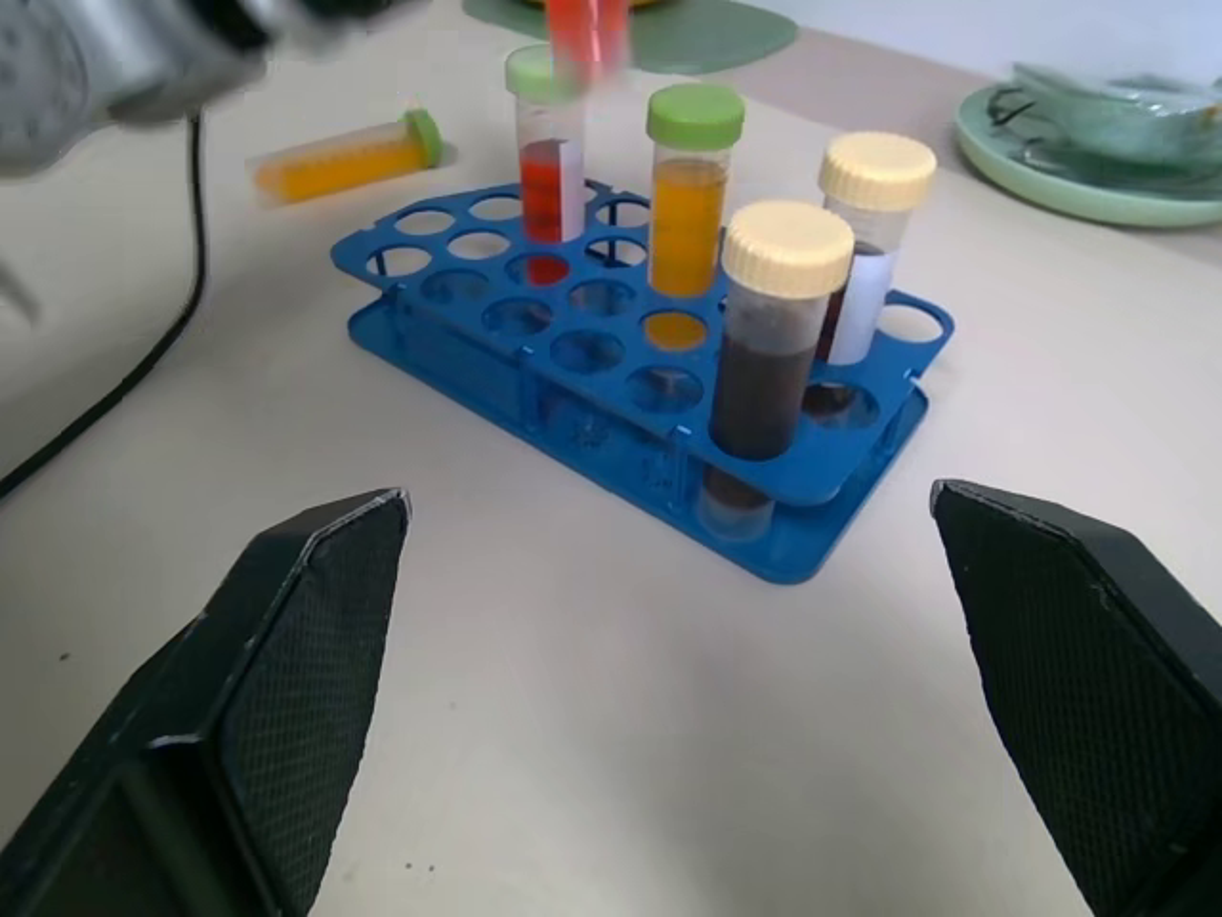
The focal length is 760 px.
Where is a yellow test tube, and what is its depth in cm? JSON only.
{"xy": [388, 151], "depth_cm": 46.7}
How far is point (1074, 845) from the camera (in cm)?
7.0
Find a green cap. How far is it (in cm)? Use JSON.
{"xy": [694, 115], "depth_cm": 25.8}
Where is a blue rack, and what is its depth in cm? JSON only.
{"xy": [554, 362], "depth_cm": 27.9}
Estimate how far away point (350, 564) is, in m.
0.08
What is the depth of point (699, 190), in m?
0.27
